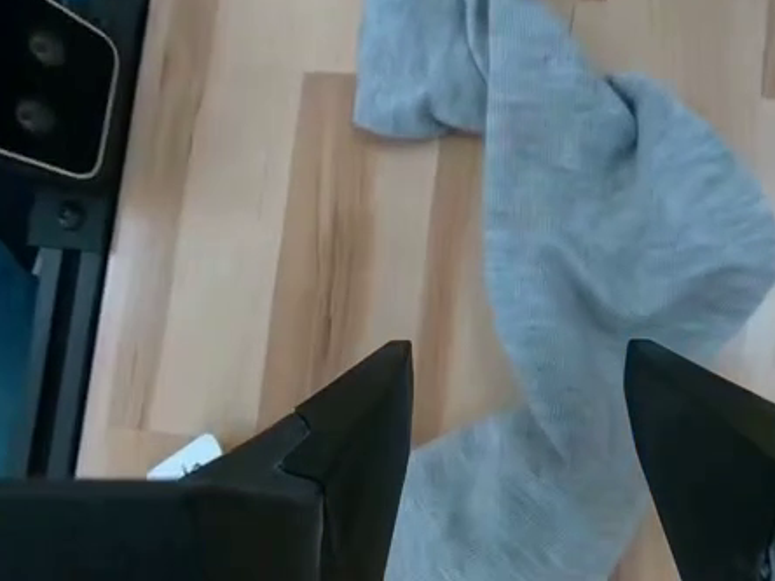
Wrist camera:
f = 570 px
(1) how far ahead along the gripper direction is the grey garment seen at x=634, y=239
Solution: 3.0 centimetres
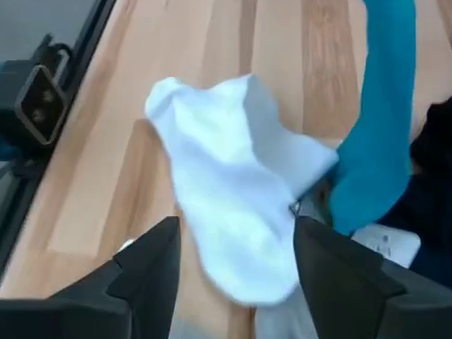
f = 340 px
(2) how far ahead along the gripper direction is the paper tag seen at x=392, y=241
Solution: 5.8 centimetres
